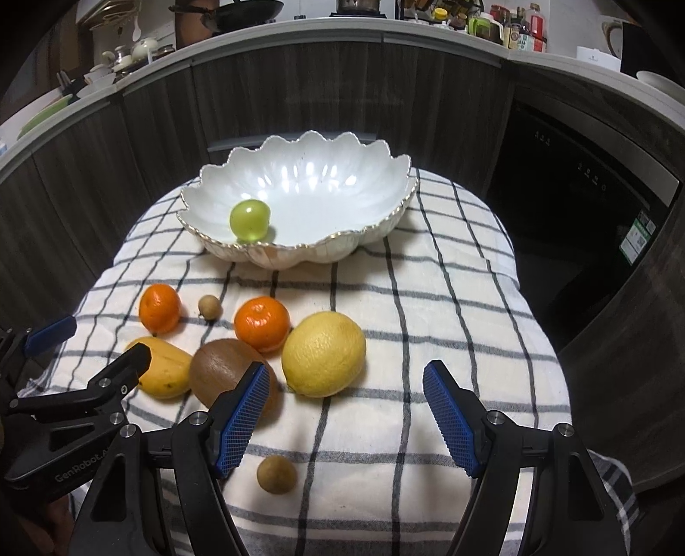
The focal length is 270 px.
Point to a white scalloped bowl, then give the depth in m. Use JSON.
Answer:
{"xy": [299, 252], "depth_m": 0.216}

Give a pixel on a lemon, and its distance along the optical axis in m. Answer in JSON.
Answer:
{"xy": [323, 353], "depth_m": 0.159}

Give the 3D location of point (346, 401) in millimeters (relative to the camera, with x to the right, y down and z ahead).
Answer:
(3, 90, 181)

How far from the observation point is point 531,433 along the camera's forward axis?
59 millimetres

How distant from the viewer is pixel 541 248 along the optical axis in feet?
1.687

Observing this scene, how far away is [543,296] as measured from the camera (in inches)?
20.46

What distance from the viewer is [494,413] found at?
0.070 metres

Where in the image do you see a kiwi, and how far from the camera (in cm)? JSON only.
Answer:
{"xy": [225, 371], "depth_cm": 14.8}

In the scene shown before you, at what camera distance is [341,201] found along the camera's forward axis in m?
0.357

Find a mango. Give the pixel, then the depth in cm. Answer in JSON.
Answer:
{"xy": [164, 367], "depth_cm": 16.2}

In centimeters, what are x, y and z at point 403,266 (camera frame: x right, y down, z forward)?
(6.5, -1.2, 27.7)

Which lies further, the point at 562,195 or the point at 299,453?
the point at 562,195

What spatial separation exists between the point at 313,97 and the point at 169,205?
0.542 m

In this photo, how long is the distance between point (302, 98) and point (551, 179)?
712 millimetres

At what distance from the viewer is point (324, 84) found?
2.064 ft

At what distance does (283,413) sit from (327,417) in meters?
0.033

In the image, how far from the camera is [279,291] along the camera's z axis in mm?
255

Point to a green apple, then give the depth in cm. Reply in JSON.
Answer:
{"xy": [249, 220], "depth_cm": 26.0}

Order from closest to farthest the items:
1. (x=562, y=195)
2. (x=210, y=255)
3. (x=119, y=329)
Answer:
(x=119, y=329)
(x=210, y=255)
(x=562, y=195)

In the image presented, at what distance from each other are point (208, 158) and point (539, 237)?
1075 millimetres

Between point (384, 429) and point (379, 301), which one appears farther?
point (379, 301)

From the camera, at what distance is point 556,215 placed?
44.7cm
